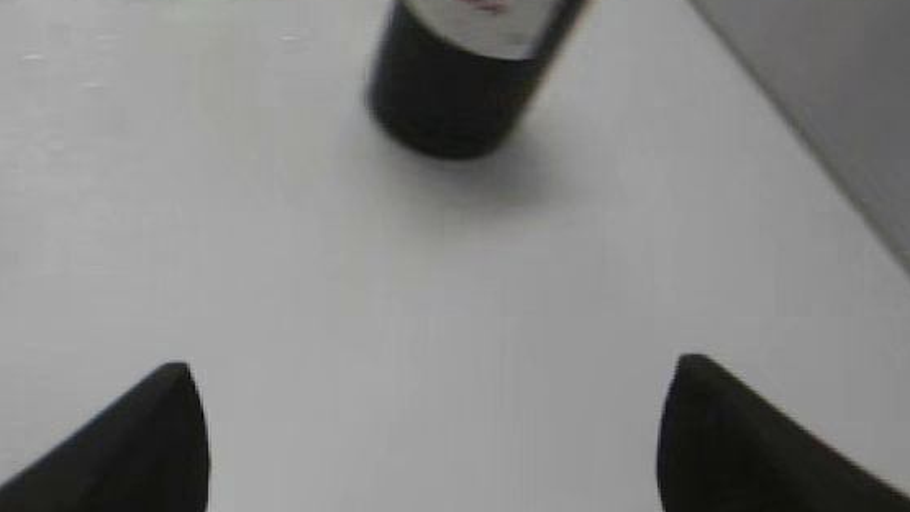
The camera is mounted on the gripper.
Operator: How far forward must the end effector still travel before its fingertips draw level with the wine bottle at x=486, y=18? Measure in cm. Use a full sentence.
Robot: The fingertips would draw level with the wine bottle at x=486, y=18 after a forward move of 15.7 cm.
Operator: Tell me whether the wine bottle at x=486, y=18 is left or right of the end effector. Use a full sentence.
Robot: To grasp the wine bottle at x=486, y=18, the jaws have to slide right.
